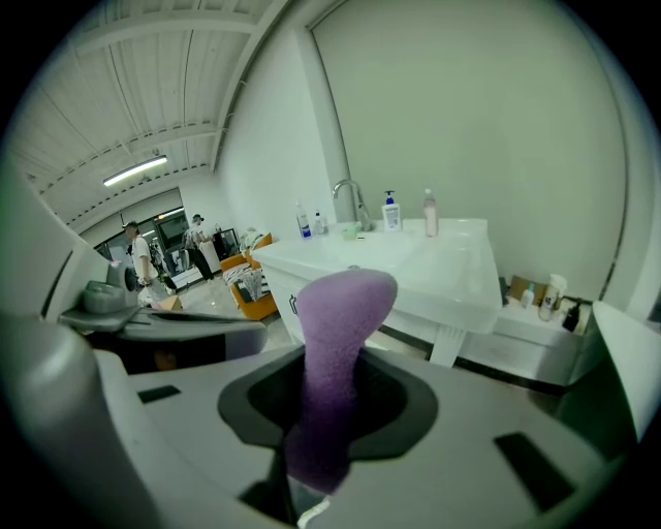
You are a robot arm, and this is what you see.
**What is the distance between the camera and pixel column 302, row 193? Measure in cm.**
108 cm

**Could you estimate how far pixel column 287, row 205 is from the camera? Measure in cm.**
128 cm

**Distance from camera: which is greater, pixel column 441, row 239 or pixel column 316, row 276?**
Pixel column 441, row 239

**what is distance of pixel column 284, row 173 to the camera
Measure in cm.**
113 cm

